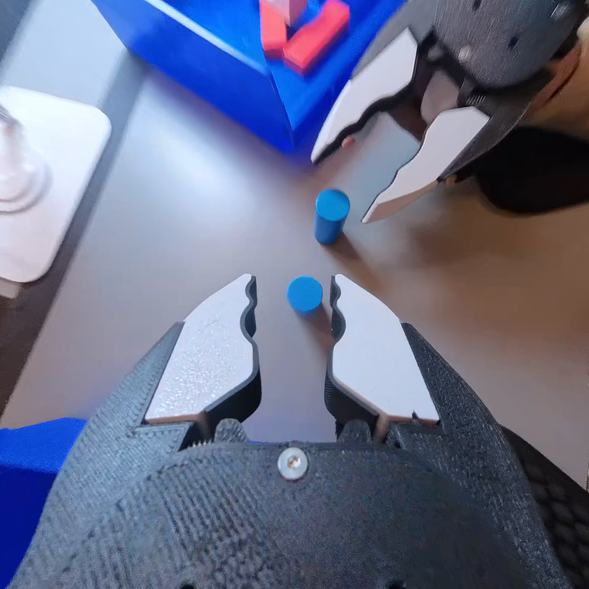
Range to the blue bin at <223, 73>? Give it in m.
Looks like 0.223 meters.
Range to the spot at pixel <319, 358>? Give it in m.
Looks like 0.254 meters.
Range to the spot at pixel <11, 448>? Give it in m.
Looks like 0.169 meters.
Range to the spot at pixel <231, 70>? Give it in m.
Looks like 0.211 meters.
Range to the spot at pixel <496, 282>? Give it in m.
Looks like 0.256 meters.
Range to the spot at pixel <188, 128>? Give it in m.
Looks like 0.299 meters.
